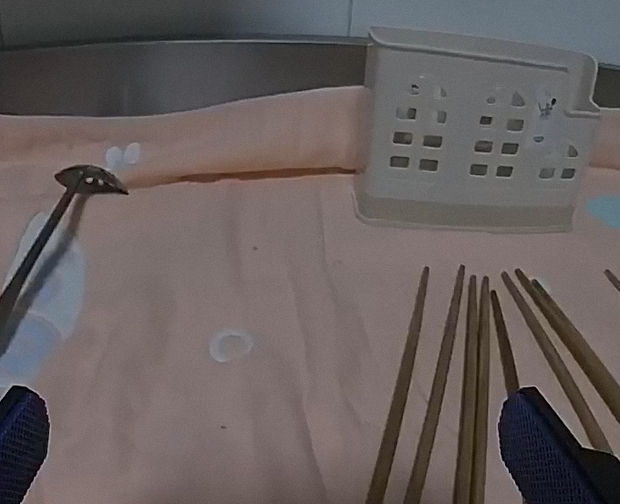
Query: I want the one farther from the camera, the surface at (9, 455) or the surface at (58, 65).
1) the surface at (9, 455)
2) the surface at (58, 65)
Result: 2)
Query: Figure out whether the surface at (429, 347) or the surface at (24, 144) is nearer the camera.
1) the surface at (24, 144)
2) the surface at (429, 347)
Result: 2)
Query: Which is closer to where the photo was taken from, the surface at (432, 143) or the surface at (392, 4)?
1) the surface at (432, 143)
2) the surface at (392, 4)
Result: 1)
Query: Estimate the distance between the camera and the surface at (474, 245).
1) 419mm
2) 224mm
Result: 1)
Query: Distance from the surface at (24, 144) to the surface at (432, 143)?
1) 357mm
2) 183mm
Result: 1)
